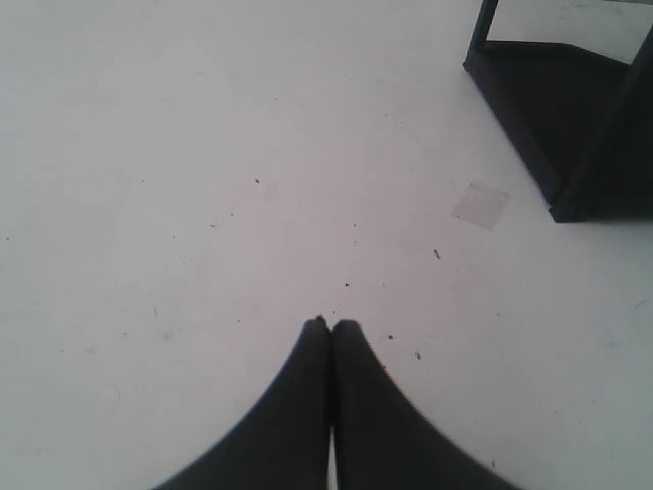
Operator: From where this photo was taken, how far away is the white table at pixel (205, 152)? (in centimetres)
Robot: Estimated at 40.5 centimetres.
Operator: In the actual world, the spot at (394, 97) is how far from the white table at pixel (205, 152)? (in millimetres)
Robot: It comes to 199 millimetres.
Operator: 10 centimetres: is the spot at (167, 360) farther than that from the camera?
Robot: yes
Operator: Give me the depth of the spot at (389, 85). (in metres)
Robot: Roughly 0.512 metres from the viewpoint.
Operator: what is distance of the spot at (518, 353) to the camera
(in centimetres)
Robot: It's roughly 28.5 centimetres from the lens.
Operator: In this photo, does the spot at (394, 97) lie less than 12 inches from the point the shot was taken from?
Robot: no
